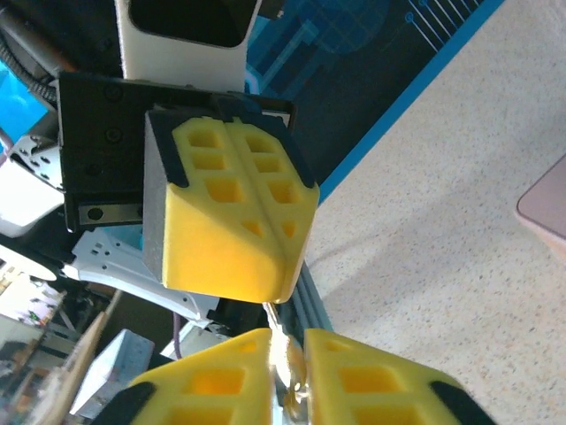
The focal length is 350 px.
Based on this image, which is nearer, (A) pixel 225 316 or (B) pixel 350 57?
(A) pixel 225 316

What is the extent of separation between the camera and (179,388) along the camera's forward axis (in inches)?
2.48

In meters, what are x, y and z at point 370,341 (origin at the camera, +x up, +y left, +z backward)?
(-0.157, -0.109, -0.433)

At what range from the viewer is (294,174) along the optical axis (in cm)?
11.5

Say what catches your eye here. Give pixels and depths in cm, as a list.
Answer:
- thin silvery key (292, 367): 8.8 cm

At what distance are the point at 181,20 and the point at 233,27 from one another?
18 millimetres

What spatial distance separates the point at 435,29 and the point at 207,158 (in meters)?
0.766

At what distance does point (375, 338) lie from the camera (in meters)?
0.430

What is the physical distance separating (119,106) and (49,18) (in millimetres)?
78

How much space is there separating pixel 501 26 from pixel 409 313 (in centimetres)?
51.7

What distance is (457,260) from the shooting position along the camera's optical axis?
40.0 cm

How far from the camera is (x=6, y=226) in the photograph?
359 mm

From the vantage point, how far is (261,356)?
74 mm

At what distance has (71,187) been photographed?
0.428ft

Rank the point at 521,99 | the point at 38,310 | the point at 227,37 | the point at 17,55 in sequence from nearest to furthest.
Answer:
the point at 227,37, the point at 17,55, the point at 521,99, the point at 38,310

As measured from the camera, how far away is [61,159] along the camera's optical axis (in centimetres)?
12.4

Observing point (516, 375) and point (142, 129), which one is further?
point (516, 375)

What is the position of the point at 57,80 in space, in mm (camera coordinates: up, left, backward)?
(44, 73, -110)
